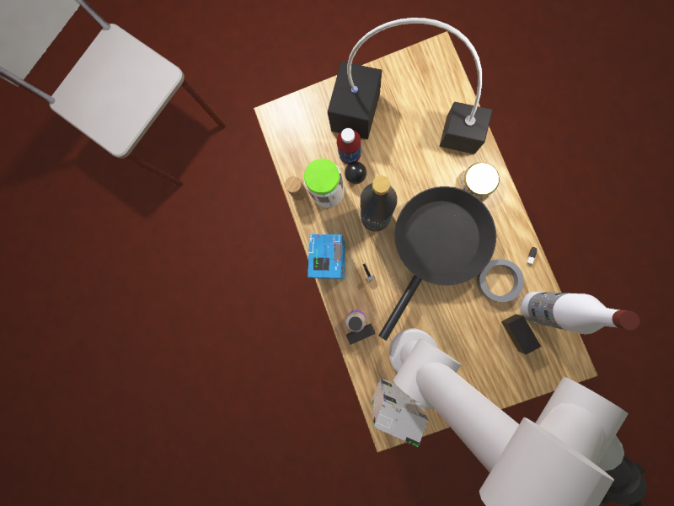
<question>I'm checking: the cylinder at (296,188) further than 200 cm from the camera? Write 1 for yes and 0 for no.</question>
<answer>0</answer>
<question>Verify: the bottle at (377,204) has smaller depth from the camera than the pan at (441,241). Write 1 for yes and 0 for no.</question>
<answer>1</answer>
<question>What depth does the camera see pixel (428,399) at, in centimetres? Leave out the unit.</question>
<answer>58.5</answer>
<question>So how far away from us is pixel (8,207) in this picture, in centimetres? Leave out the unit.</question>
<answer>191.5</answer>
<question>Looking at this photo, what's the depth of the jar at (324,182), in centimetres? Leave out the unit.</question>
<answer>77.5</answer>
<question>From the pan at (441,241), how far is the bottle at (377,204), in centimetres? Leave out the unit.</question>
<answer>28.4</answer>
<question>Depth estimate for pixel (472,205), please. I need it in centimetres. Leave out the unit.</question>
<answer>86.0</answer>
<question>Estimate the distance that separates pixel (8,207) and the jar at (324,182). I need it in centimetres. Leave out the unit.</question>
<answer>211.1</answer>
